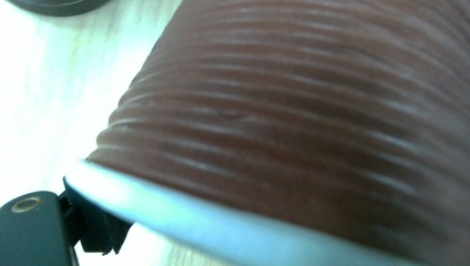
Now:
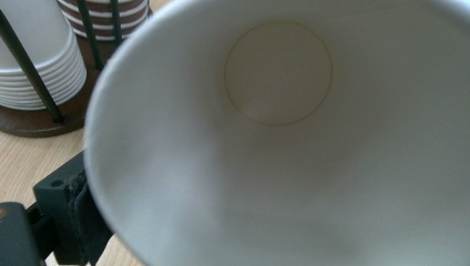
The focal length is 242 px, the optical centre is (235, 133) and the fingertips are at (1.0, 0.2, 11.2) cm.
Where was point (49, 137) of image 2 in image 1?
[80, 15]
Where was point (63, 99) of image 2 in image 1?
out of view
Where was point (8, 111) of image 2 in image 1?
out of view
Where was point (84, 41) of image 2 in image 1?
out of view
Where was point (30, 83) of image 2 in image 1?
out of view
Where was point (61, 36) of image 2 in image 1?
out of view
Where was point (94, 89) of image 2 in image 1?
out of view
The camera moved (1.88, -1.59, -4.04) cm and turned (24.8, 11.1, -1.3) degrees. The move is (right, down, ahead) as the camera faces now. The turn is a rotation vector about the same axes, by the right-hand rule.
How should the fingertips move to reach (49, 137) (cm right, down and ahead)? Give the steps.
In image 1: (80, 15)
Lens distortion: small, but the parallax is too slight for a reliable depth
Estimated depth ≈ 19.9 cm
Right of the camera ≈ -15.5 cm
Down from the camera ≈ 0.4 cm
Offset = (right, down, depth) - fingertips = (-15.5, 0.4, 19.9) - (1.0, 0.2, 11.2) = (-16.5, 0.2, 8.7) cm
Between the fingers? no
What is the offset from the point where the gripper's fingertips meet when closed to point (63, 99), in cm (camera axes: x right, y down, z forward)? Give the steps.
In image 1: out of view, so can't triangulate
Estimated depth ≈ 20.1 cm
Right of the camera = (x - centre x) * depth / focal length = (63 - 235) * 20.1 / 242 = -14.3 cm
Down from the camera = (y - centre y) * depth / focal length = (99 - 133) * 20.1 / 242 = -2.8 cm
Offset = (right, down, depth) - fingertips = (-14.3, -2.8, 20.1) - (1.0, 0.2, 11.2) = (-15.3, -3.0, 8.9) cm
Between the fingers? no
